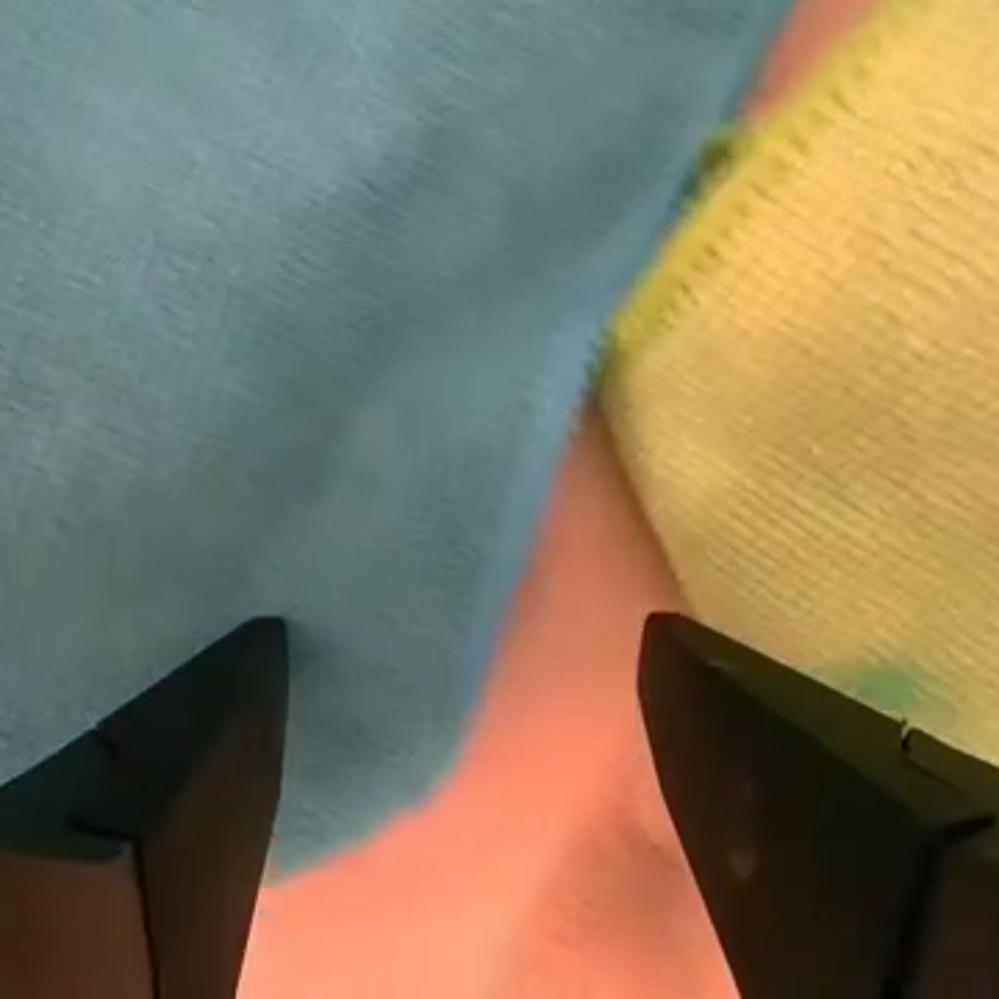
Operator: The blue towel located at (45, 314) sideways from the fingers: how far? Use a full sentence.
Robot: I need to move sideways to line up with the blue towel located at (45, 314), and the move is 1.9in left.
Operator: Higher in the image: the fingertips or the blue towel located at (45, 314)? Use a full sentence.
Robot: The blue towel located at (45, 314) is higher in the image.
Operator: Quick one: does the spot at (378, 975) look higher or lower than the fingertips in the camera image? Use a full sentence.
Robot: In the camera image, the spot at (378, 975) appears lower than the fingertips.
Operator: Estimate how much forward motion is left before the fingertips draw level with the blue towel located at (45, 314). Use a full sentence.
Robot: Along the gripper's pointing direction, the blue towel located at (45, 314) lies ahead of the fingertips by 0.4in.
